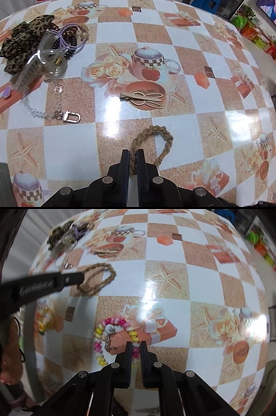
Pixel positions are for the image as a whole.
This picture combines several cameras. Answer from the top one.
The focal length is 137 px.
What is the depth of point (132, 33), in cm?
20.7
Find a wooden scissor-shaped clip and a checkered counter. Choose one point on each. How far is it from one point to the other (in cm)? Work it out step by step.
Wooden scissor-shaped clip: pixel (145, 98), depth ≈ 16.9 cm
Checkered counter: pixel (187, 125), depth ≈ 17.1 cm
Offset in the image plane ≈ 6.7 cm
Depth offset = 17.1 − 16.9 = 0.2 cm
Straight-line distance = √(offset in the image plane² + depth offset²) = √(6.7² + 0.2²) = 6.7 cm
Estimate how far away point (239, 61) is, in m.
0.25
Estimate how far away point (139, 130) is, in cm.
15.9
